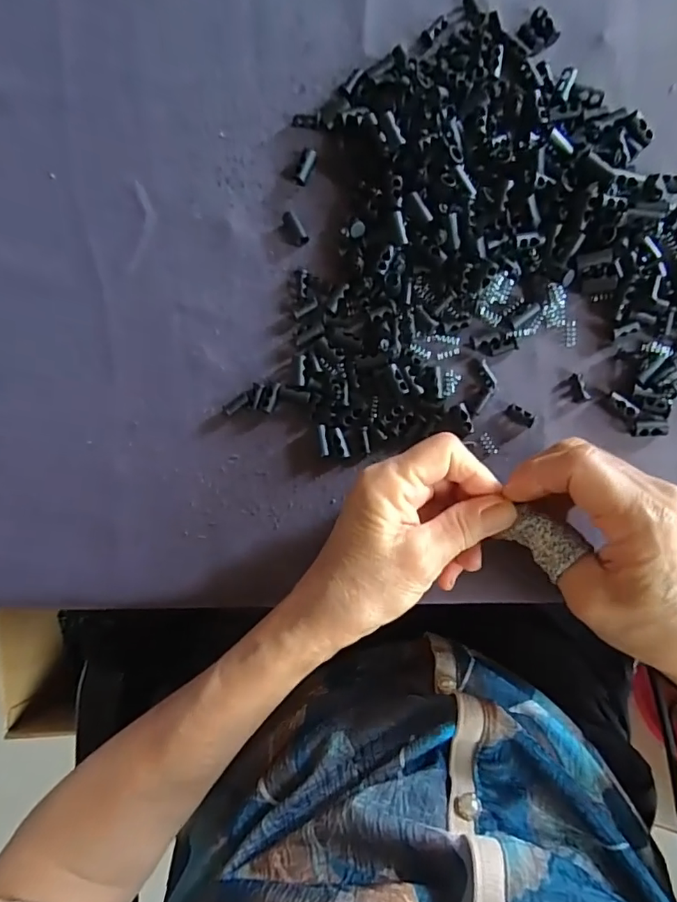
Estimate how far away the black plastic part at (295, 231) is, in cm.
29.5
